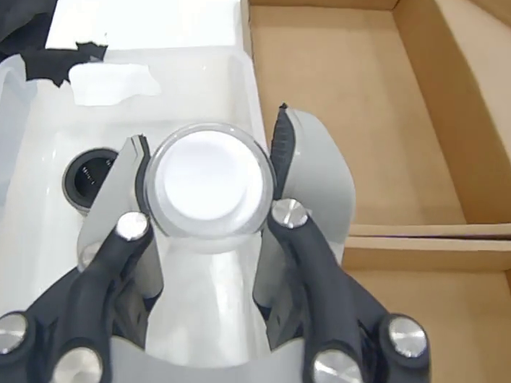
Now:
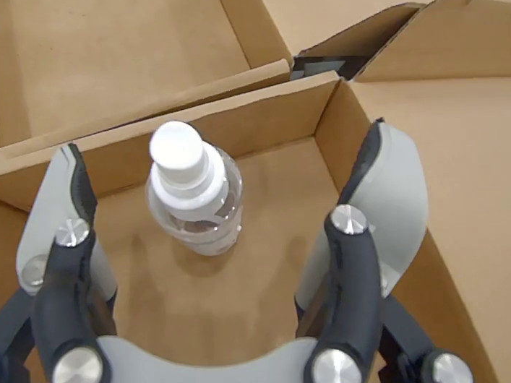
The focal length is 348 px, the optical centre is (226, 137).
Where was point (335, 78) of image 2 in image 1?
out of view
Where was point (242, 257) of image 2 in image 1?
[446, 354]
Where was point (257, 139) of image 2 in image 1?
[477, 266]
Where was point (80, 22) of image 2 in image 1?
[322, 112]
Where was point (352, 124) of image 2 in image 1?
out of view
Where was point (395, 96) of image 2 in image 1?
out of view
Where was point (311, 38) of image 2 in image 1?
out of view
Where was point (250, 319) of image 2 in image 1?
out of view
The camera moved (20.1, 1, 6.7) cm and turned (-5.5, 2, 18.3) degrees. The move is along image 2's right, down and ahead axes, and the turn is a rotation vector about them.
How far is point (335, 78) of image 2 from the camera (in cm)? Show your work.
Match in image 1: out of view, so can't triangulate
Depth ~ 19.0 cm
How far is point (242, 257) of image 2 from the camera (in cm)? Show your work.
Match in image 1: (446, 354)
Lens distortion: too large to triangulate
Depth ~ 22.0 cm
